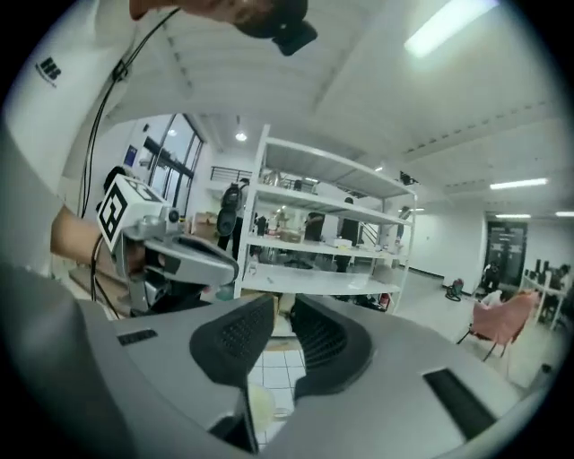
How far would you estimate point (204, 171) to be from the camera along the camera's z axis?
5.699m

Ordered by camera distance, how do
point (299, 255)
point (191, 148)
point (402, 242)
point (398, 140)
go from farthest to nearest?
point (191, 148) → point (299, 255) → point (398, 140) → point (402, 242)

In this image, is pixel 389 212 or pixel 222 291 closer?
pixel 222 291

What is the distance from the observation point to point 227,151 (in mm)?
6217

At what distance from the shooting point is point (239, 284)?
1.020 m

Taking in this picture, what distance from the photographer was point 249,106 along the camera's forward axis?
1.675 meters

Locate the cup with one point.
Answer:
(260, 409)

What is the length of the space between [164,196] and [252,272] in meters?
5.020

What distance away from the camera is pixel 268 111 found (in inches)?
70.68

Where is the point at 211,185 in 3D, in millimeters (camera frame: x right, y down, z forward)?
(-3853, -2154, 6238)

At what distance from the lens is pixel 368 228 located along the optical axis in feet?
15.750

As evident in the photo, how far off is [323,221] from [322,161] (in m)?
2.067

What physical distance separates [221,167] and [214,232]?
12.033ft

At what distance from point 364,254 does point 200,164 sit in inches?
281.05

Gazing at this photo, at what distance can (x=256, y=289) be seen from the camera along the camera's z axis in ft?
3.436

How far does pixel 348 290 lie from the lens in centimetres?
123.9

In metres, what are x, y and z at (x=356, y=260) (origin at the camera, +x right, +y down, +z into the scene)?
(2.273, 1.085, 4.011)

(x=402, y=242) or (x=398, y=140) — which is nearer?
(x=402, y=242)
